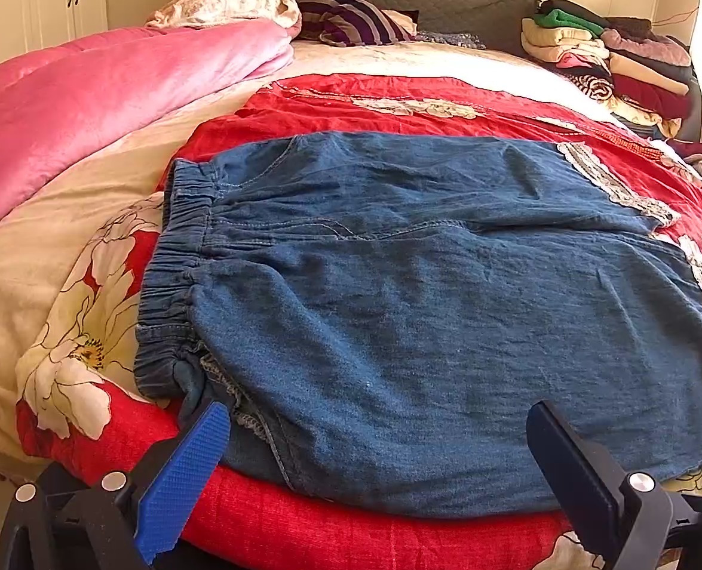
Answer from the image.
The range from the camera to the spot at column 647, row 160 is 0.42 meters.
The distance from the spot at column 153, row 422 to the spot at column 389, row 34 is 1.66 meters.
Relative to the camera, the spot at column 175, row 489 sits at a depth of 0.07 meters.
Between the spot at column 662, row 116 and the spot at column 153, row 422, the one that comes first in depth is the spot at column 153, row 422.
